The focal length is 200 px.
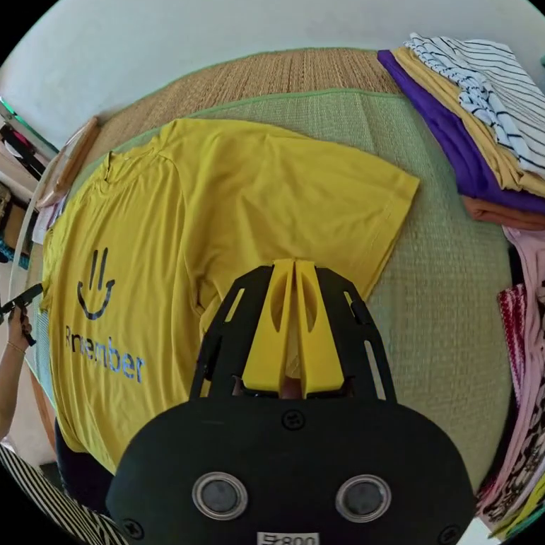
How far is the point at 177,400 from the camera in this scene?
19.9cm

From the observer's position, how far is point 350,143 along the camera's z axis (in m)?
0.22

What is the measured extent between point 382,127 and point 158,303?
0.41 meters

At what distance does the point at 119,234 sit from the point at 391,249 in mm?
425

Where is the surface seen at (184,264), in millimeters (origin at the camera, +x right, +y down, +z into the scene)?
(-112, -9, 240)

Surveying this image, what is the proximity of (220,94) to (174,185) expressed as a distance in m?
0.26

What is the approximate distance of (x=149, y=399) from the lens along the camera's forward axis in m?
0.22

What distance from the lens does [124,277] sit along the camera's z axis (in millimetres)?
274

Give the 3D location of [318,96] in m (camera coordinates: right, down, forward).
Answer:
(0.071, -0.306, 0.254)

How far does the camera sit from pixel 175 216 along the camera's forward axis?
0.867 ft

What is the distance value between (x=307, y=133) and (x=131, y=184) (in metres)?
0.34

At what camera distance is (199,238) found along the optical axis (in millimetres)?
241

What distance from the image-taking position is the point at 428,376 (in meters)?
0.15

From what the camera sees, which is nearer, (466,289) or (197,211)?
(466,289)

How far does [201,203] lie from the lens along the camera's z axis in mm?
254

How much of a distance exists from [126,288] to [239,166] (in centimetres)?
25.3

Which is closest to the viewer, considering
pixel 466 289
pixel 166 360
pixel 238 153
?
pixel 466 289

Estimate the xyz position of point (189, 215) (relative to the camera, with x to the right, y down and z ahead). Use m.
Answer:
(-0.116, -0.077, 0.255)

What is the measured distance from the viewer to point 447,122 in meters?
0.14

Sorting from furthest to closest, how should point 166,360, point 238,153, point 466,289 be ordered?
point 238,153 > point 166,360 > point 466,289

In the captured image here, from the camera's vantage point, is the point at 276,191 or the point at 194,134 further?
the point at 194,134

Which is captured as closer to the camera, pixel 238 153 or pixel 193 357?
pixel 193 357
